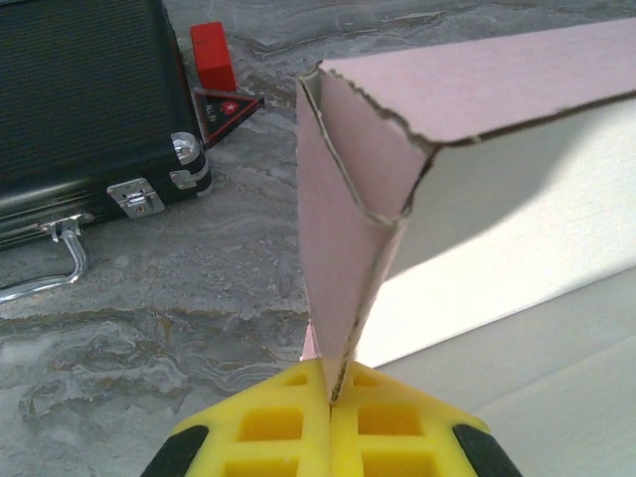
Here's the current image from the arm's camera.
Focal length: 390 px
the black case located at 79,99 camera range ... 269 millimetres
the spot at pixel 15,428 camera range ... 239 millimetres
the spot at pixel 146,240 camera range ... 295 millimetres
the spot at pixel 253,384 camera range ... 251 millimetres
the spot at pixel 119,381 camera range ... 251 millimetres
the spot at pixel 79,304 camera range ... 273 millimetres
